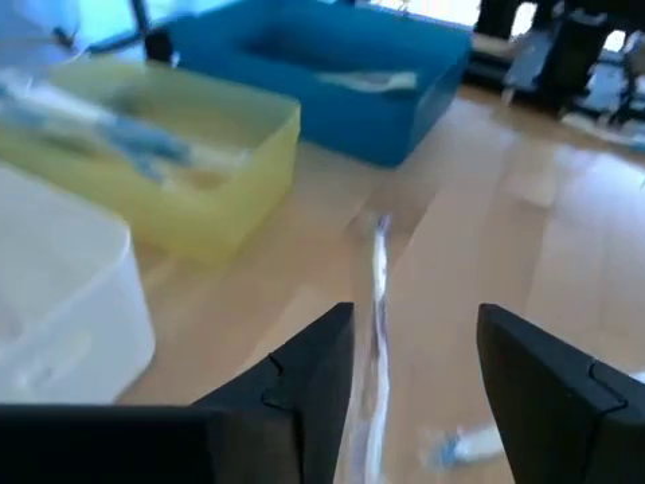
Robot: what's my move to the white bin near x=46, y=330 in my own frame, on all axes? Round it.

0.13 meters left; 0.03 meters down; 0.04 meters forward

